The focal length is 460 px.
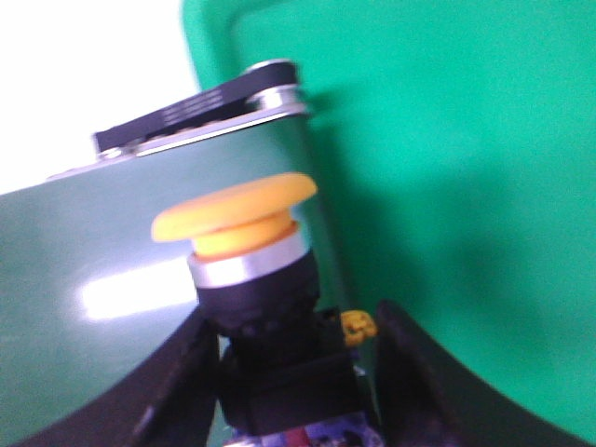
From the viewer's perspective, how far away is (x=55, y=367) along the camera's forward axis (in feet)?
0.699

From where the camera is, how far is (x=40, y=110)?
0.295m

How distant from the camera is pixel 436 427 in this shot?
0.212 ft

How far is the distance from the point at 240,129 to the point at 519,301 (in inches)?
7.02

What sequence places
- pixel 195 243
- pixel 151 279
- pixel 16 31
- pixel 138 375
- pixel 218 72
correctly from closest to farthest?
pixel 138 375, pixel 195 243, pixel 151 279, pixel 218 72, pixel 16 31

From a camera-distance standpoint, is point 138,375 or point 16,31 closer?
point 138,375

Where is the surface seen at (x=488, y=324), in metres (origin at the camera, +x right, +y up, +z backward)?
(0.108, -0.062, -0.257)

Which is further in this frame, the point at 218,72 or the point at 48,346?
the point at 218,72

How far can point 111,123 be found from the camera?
28.9cm

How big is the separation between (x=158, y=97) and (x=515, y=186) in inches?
8.58

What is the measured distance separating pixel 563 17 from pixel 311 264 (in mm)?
250

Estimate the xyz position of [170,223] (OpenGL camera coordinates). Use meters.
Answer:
(-0.026, -0.002, -0.096)

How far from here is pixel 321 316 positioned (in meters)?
0.103

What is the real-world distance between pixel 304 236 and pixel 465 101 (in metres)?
0.201

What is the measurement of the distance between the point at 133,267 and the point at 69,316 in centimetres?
3.8

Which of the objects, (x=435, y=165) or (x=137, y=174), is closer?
(x=137, y=174)

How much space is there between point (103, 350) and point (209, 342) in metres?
0.133

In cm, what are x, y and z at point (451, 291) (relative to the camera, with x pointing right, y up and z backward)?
(8.8, -4.4, -26.1)

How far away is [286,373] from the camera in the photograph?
93 millimetres

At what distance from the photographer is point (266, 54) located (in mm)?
278

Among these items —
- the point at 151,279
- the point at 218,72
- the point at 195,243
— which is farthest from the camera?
the point at 218,72

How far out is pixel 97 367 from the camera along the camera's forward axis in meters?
0.211

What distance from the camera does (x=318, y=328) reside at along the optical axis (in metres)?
0.102
